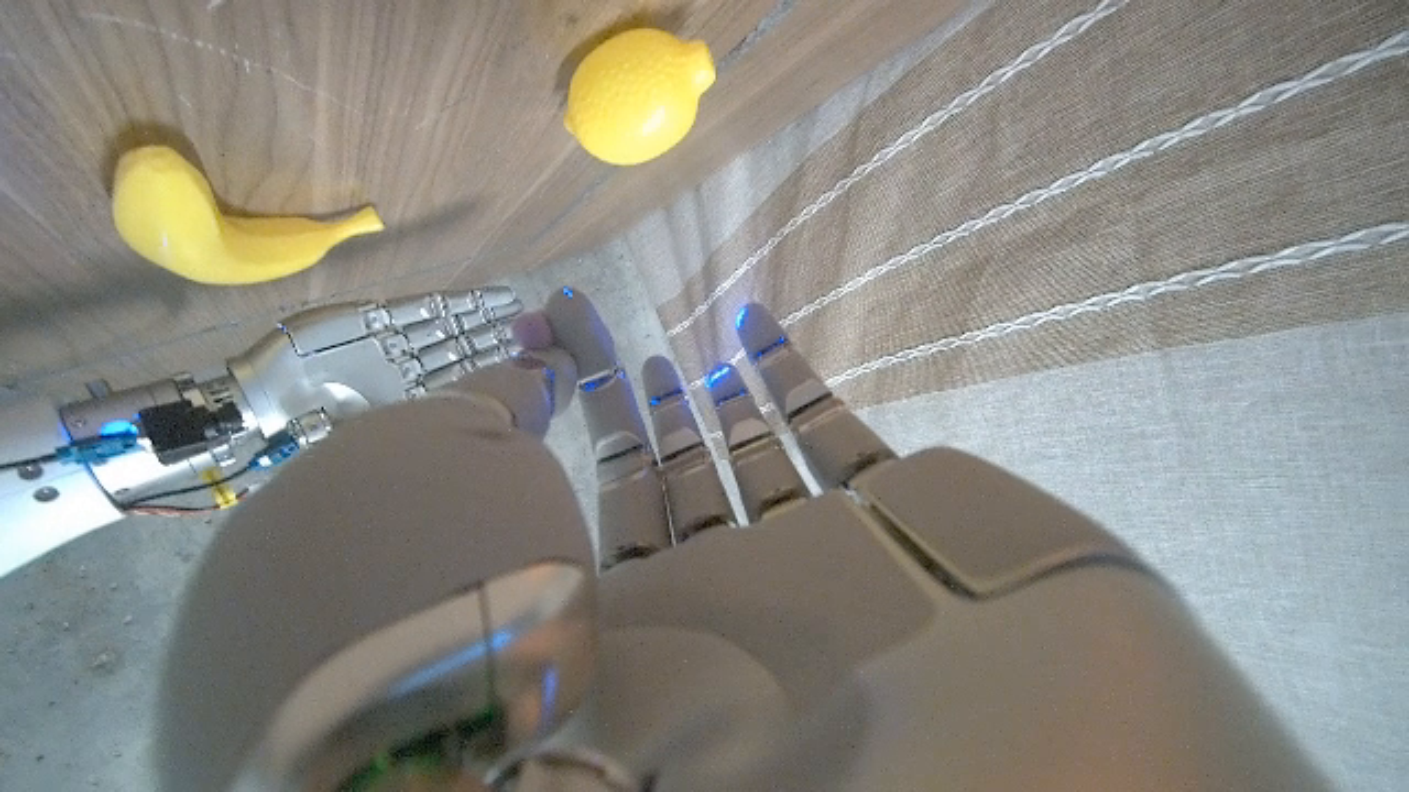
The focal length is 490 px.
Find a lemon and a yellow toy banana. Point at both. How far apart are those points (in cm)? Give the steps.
Lemon: pixel (635, 95), depth ≈ 23.9 cm
Yellow toy banana: pixel (210, 218), depth ≈ 22.4 cm
Gap across the image ≈ 20.1 cm
Depth gap = 23.9 - 22.4 = 1.5 cm
Total distance = √(gap across the image² + depth gap²) = √(20.1² + 1.5²) = 20.2 cm
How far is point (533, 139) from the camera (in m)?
0.332
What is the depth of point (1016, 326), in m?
0.494
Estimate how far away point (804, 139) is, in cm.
58.3
